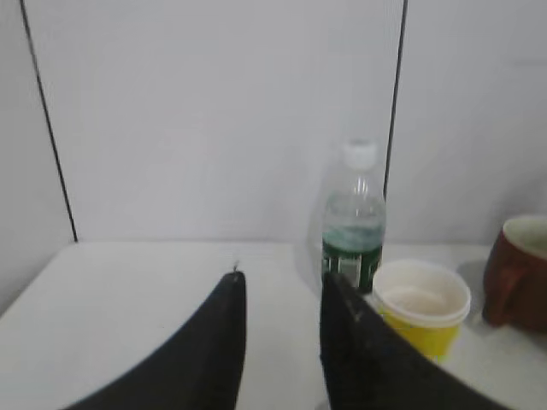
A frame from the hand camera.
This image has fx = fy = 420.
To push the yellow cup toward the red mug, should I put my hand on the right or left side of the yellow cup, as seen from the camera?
Left.

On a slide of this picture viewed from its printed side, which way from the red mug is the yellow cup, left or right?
Left.

